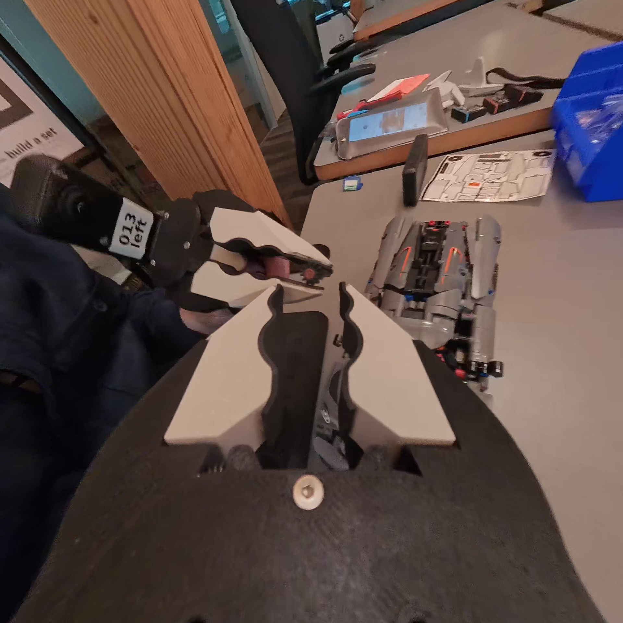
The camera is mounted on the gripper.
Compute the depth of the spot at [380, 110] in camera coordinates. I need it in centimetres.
53.5
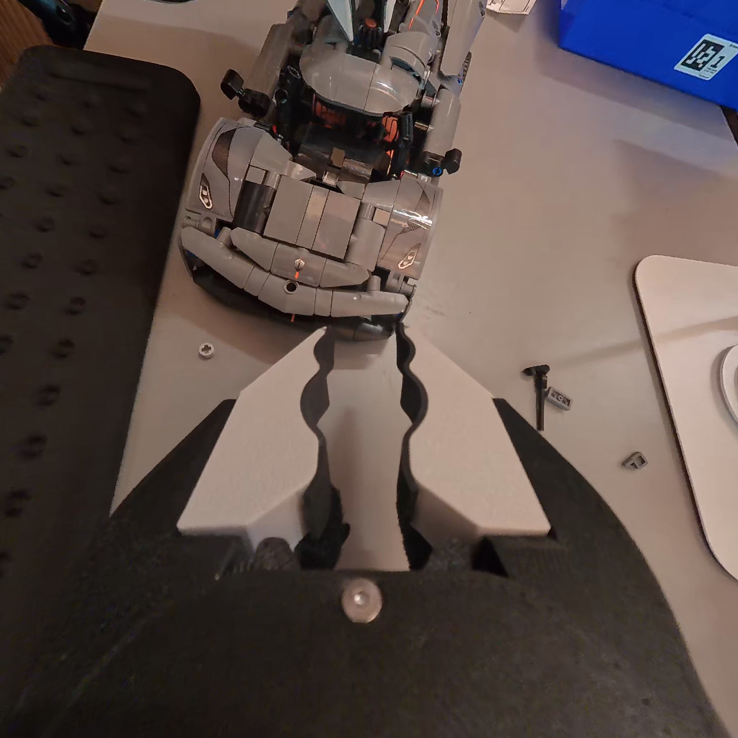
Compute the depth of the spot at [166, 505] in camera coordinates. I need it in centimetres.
6.6
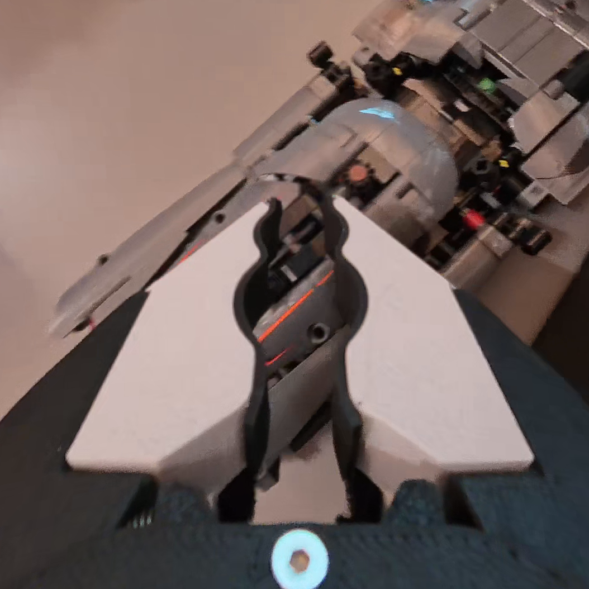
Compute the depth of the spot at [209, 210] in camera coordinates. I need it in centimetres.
19.7
